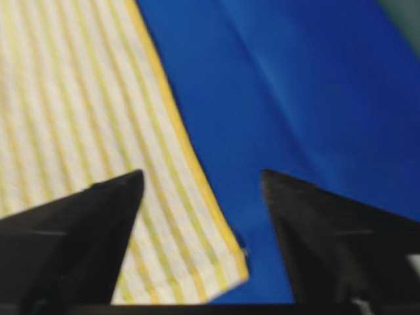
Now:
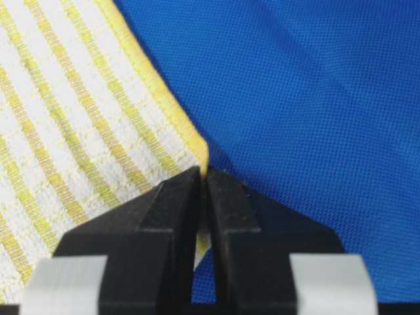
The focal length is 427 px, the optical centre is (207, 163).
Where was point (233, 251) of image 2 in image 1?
on the gripper
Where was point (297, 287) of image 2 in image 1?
moved
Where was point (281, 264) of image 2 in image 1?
on the gripper
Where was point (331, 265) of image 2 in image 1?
moved
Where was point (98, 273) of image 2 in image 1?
moved
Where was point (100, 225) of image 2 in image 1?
on the gripper
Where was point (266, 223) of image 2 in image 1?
on the gripper
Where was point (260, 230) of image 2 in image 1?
on the gripper
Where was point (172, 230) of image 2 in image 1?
on the gripper
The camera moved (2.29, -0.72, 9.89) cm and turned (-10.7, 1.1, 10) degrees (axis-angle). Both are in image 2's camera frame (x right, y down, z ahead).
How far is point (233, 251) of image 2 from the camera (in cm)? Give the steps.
In image 1: it moves with the camera, so can't triangulate
Depth ~ 8.4 cm
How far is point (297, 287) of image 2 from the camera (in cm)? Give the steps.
In image 1: it moved, so can't triangulate
Depth ~ 7.7 cm
